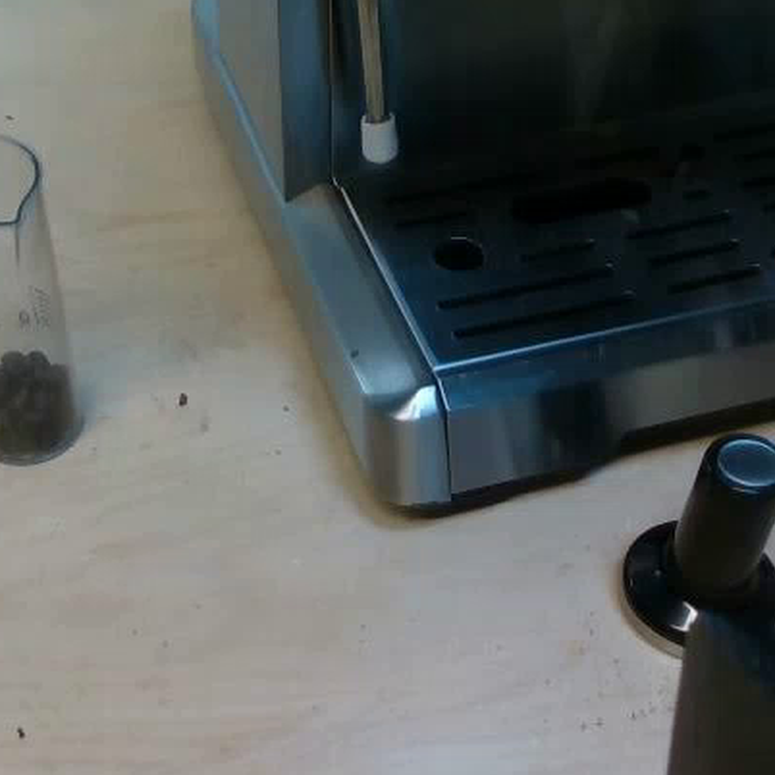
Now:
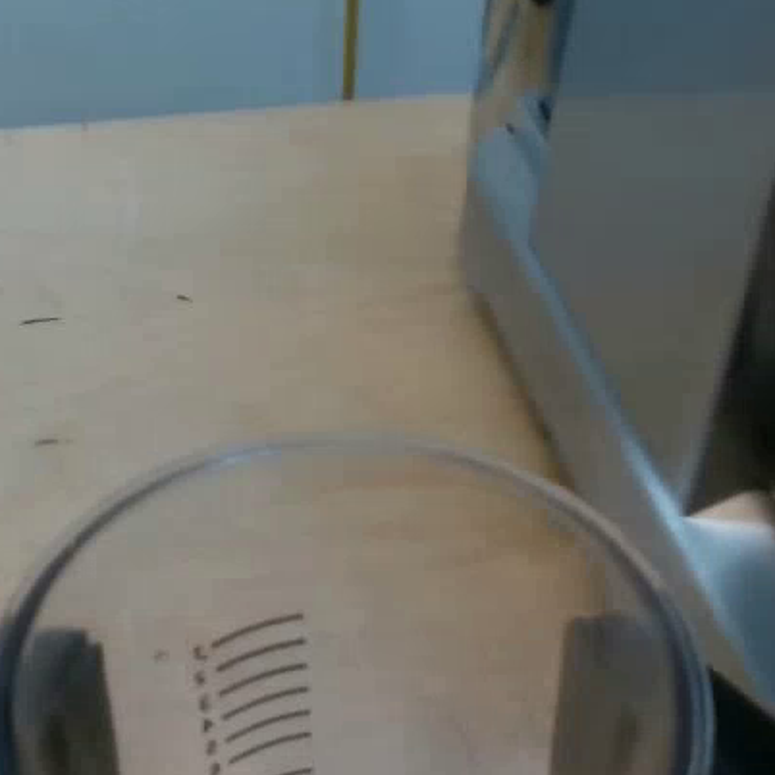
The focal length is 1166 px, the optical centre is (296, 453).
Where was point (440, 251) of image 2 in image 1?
[191, 76]
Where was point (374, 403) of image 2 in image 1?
[140, 176]
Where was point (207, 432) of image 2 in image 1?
hidden
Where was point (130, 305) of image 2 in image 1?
out of view
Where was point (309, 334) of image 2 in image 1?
[98, 136]
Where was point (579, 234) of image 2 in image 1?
[236, 46]
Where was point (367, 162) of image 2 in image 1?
[142, 17]
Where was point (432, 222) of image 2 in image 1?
[187, 56]
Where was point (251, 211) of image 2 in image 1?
[58, 56]
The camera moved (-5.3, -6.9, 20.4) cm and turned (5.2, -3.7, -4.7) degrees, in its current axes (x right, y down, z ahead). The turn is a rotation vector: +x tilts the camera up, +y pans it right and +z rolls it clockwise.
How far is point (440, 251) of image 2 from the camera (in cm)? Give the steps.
Same point in image 1: (191, 76)
Lens distortion: small
Without the rotation = (191, 76) rotated by (-5.2, 3.7, 4.7) degrees = (294, 187)
Disparity in x = 294 - 440 = -146 px
Pixels from centre = 294 - 296 = -2 px
Depth = (focal length · move right - pixels from centre · move ahead) / disparity = (1166 · (-5.3) - (-2) · 20.4) / (-146) = (-6179.8 - (-40.8)) / (-146) = -6139 / (-146) = 42.0 cm
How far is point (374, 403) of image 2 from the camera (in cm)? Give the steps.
Same point in image 1: (140, 176)
Lens distortion: small
Without the rotation = (140, 176) rotated by (-5.2, 3.7, 4.7) degrees = (236, 278)
Disparity in x = 236 - 374 = -138 px
Pixels from centre = 236 - 296 = -60 px
Depth = (focal length · move right - pixels from centre · move ahead) / disparity = (1166 · (-5.3) - (-60) · 20.4) / (-138) = (-6179.8 - (-1224)) / (-138) = -4955.8 / (-138) = 35.9 cm
